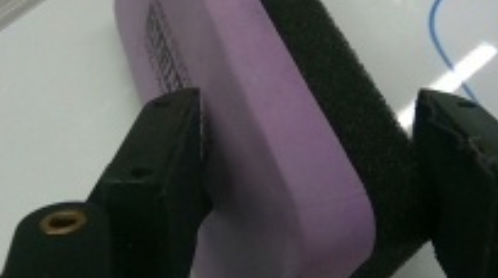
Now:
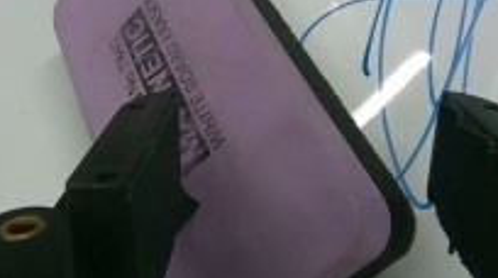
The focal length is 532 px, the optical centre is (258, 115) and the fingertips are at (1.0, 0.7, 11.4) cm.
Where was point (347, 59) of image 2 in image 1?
[486, 25]
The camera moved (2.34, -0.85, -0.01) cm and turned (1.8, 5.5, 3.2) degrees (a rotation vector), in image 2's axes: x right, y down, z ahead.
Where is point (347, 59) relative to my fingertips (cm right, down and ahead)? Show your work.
Same point in image 1: (486, 25)
Lens distortion: small
With the camera's turn undone = (486, 25) rotated by (-1.8, -5.5, -3.2) degrees = (422, 34)
Shift in x = 422 - 347 = 75 px
Pixels from centre = 422 - 258 = 164 px
Depth = (focal length * move right - pixels from centre * move ahead) / shift = (532 * 2.34 - 164 * (-0.01)) / 75 = (1244.88 - (-1.64)) / 75 = 1246.52 / 75 = 16.6 cm
Right of the camera = (x - centre x) * depth / focal length = (347 - 258) * 16.6 / 532 = 2.8 cm
Down from the camera = (y - centre y) * depth / focal length = (59 - 115) * 16.6 / 532 = -1.7 cm
Offset = (right, down, depth) - fingertips = (2.8, -1.7, 16.6) - (1.0, 0.7, 11.4) = (1.8, -2.4, 5.2) cm
Between the fingers? no
